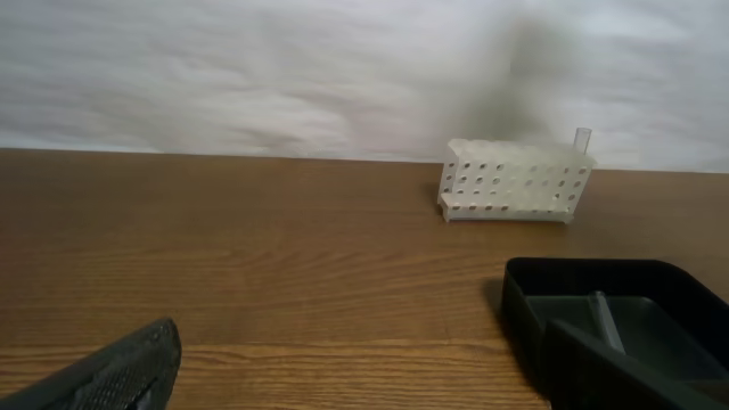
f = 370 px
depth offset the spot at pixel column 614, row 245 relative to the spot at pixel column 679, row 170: -0.226 m
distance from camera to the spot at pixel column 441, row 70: 0.570 m
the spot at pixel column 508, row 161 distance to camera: 0.460 m
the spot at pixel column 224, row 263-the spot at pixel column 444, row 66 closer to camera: the spot at pixel column 224, row 263
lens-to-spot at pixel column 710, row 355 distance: 0.322 m
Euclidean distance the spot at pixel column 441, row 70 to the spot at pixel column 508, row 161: 0.199 m
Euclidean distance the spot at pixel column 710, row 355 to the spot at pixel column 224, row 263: 0.457 m
